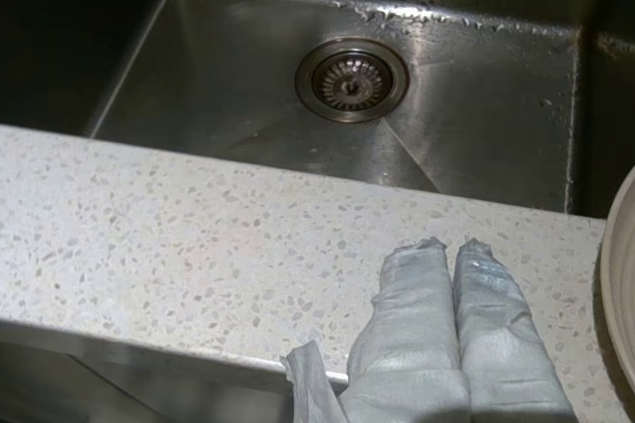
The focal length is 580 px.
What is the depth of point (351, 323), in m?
0.228
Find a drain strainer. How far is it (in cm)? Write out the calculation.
Pixel: (351, 81)
Edge pixels: (296, 80), (407, 80)
Apparent span = 407 − 296 = 111 px
Real span ≈ 11.6 cm
Depth = focal length × real span ÷ apparent span = 580 × 11.6 ÷ 111 = 60.6 cm
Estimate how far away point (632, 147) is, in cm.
41.6
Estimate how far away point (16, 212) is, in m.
0.252
